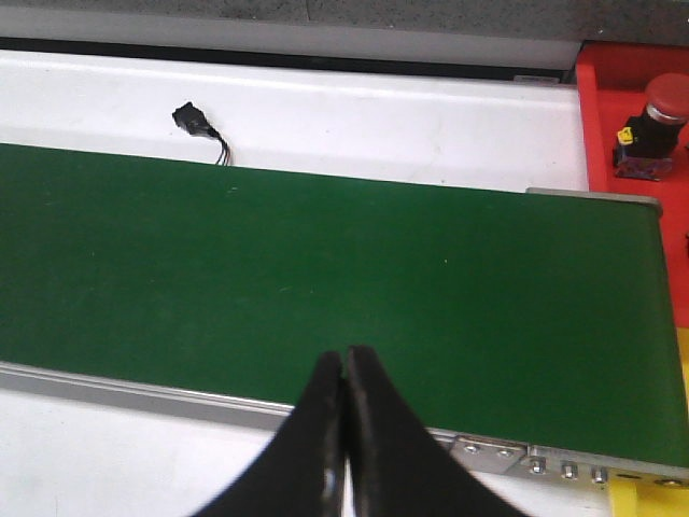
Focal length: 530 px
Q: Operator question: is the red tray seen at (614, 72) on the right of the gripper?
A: Yes
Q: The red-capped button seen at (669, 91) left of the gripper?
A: No
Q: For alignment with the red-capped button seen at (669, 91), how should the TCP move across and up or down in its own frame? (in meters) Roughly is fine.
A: Right by 0.21 m and up by 0.04 m
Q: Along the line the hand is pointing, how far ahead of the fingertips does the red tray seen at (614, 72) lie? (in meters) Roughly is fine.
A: 0.36 m
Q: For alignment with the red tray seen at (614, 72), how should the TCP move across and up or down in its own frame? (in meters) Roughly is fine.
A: Right by 0.22 m and up by 0.05 m
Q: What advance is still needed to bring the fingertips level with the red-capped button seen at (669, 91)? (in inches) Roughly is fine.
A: 10 in
